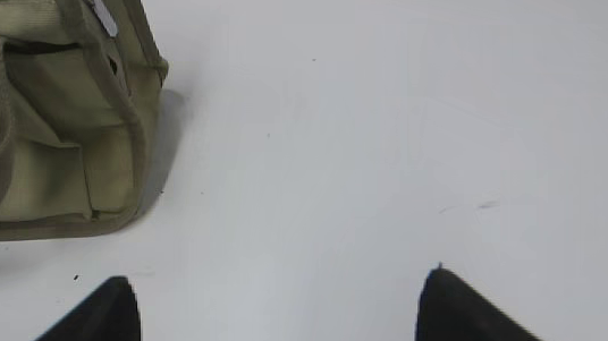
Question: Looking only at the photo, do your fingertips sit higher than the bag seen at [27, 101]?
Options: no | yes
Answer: no

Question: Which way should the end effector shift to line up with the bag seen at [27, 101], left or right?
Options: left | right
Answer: left

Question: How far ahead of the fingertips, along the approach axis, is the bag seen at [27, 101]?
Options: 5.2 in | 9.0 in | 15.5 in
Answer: 9.0 in

